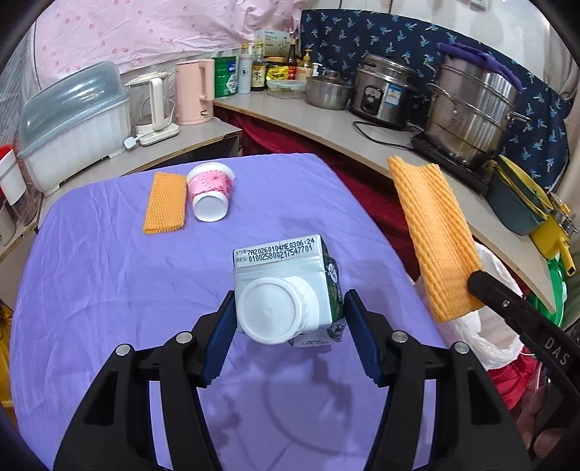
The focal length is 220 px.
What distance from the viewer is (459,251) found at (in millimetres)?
137

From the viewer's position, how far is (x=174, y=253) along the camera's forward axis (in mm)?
271

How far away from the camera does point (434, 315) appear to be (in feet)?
0.398

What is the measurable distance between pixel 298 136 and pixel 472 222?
1.705 ft

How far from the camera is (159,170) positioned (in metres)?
0.402

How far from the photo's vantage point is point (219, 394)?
0.542ft

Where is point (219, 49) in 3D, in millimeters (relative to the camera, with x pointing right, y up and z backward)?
(-319, 835, -703)

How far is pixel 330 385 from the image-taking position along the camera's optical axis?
0.187 m

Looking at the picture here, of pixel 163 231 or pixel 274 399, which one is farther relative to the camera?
pixel 163 231

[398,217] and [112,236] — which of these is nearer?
[112,236]

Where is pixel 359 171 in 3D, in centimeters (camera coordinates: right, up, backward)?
(19.9, 18.5, -60.6)

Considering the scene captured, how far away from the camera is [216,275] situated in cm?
25.9

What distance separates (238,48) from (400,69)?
75.2cm

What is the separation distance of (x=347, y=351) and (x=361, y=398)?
0.057 m

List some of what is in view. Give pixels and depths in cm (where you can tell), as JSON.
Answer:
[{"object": "flat orange foam net sleeve", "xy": [164, 203]}, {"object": "white screw cap", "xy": [290, 297], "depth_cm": 8.1}, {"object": "tipped pink-and-white paper cup", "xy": [210, 192], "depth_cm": 29.2}, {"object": "purple-clothed worktop", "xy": [91, 290]}]

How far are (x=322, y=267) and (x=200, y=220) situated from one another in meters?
0.270

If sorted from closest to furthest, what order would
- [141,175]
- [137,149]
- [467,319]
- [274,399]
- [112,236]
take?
1. [274,399]
2. [467,319]
3. [112,236]
4. [141,175]
5. [137,149]

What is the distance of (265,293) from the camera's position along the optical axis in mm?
84
